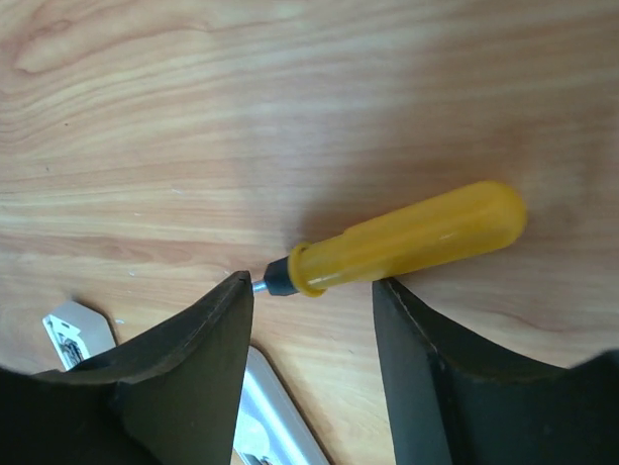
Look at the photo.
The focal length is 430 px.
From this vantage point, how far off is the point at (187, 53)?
Estimated at 5.4 in.

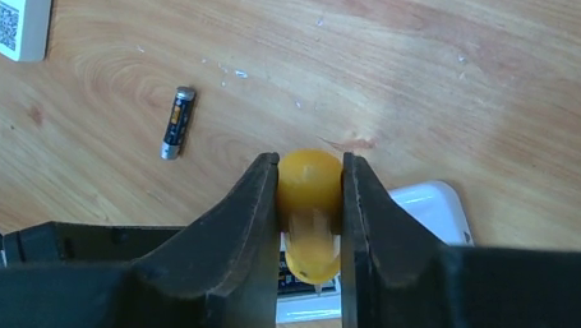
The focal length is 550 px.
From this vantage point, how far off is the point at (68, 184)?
Estimated at 15.3 in.

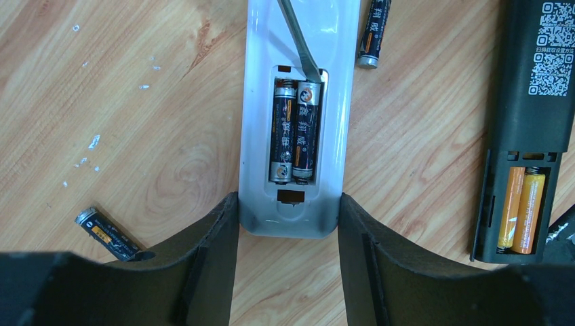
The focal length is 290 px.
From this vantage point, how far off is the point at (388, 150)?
Estimated at 6.0 in.

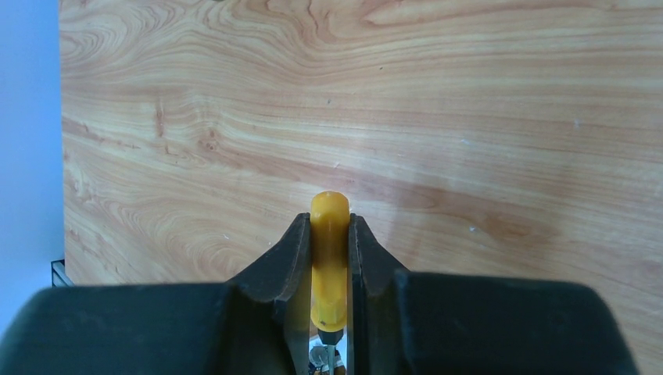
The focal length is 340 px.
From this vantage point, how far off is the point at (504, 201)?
Estimated at 5.7 in.

